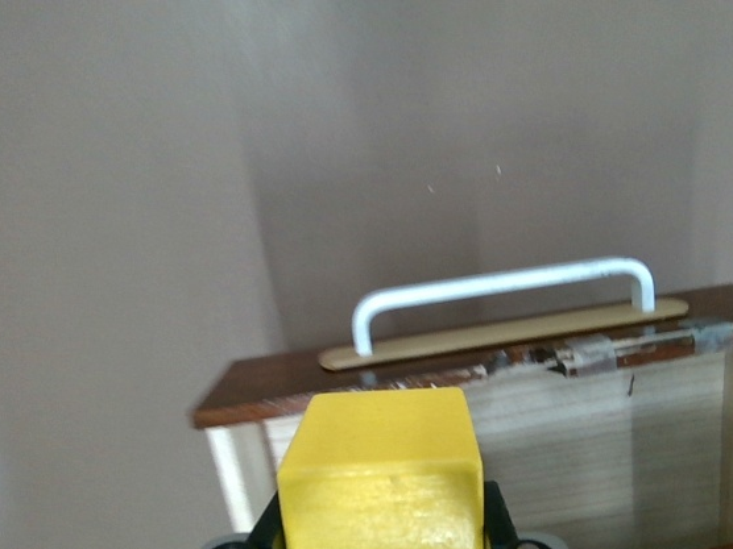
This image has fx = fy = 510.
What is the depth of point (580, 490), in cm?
34.4
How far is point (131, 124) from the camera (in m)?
0.36
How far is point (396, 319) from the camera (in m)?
0.42
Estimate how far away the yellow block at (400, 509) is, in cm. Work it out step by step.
Physical size ≈ 4.9 cm
Endpoints: (282, 514), (481, 506)
Size in pixels = √((481 - 282)² + (514 - 506)²) = 199 px
Distance = focal length × physical size / size in pixels = 510 × 4.9 / 199 = 12.6 cm
